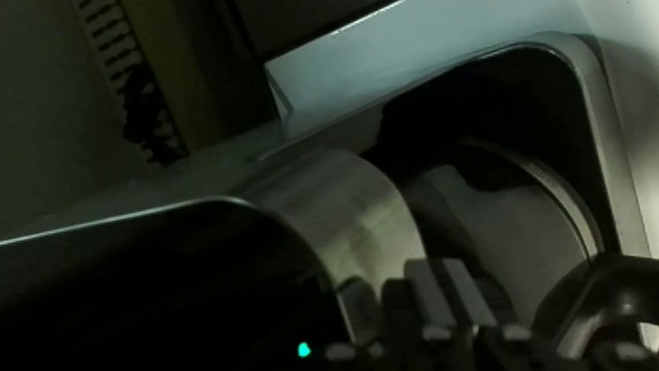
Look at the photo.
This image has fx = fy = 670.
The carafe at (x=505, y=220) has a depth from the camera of 35.7 centimeters.
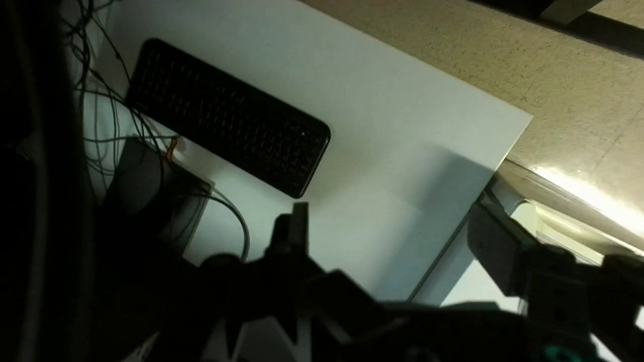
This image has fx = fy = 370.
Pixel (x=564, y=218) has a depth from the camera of 55.0 centimeters.
